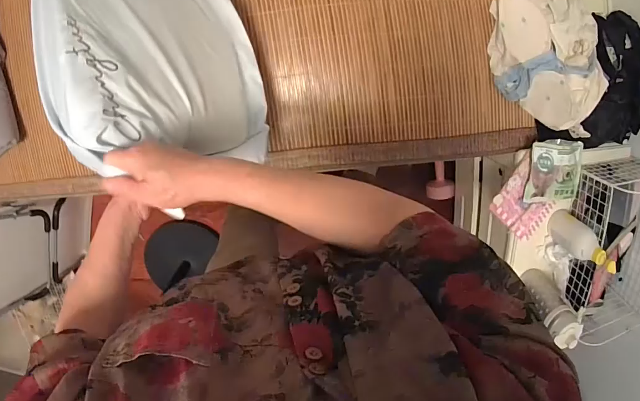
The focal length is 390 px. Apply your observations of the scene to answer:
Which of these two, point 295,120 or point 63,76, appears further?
point 295,120

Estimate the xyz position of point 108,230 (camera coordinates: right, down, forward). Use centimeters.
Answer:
(-26.4, 4.3, 43.2)

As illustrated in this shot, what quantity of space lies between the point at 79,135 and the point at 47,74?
114mm

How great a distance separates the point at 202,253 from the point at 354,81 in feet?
2.783

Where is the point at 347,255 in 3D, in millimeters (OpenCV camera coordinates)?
(27, 53, 368)

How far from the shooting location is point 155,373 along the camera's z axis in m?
0.243

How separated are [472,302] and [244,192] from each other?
0.740 feet

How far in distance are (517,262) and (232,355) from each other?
0.801 metres

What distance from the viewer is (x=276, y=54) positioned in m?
0.739

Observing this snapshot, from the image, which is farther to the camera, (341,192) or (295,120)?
(295,120)

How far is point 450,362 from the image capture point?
21.1cm

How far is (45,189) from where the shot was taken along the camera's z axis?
803 mm

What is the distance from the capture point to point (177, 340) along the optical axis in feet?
0.814

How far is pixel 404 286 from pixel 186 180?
0.218 metres

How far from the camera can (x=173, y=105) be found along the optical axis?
46.8 centimetres

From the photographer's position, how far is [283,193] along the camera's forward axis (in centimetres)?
36.6

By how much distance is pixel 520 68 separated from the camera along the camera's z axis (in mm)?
701

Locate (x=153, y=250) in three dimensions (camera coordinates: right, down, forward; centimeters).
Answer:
(-58.7, 18.7, 127.2)

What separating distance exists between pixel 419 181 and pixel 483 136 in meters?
0.474

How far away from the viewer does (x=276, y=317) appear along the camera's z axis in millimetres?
304
